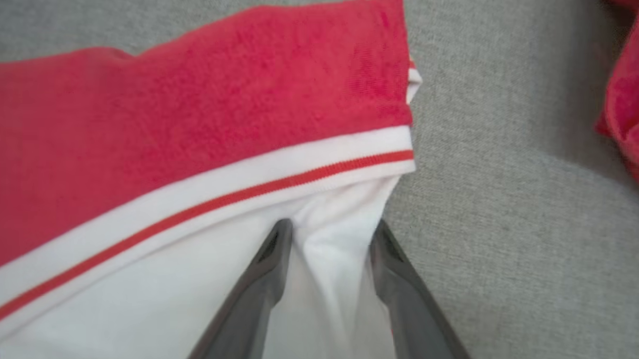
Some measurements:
> How far is the spot at pixel (292,338) from me, looking through this camera?
Around 9.7 cm.
> Compute the depth of the spot at pixel (389,125) in camera coordinates.
Around 10.4 cm.
> Depth reading at the spot at pixel (525,74)?
Around 11.6 cm.
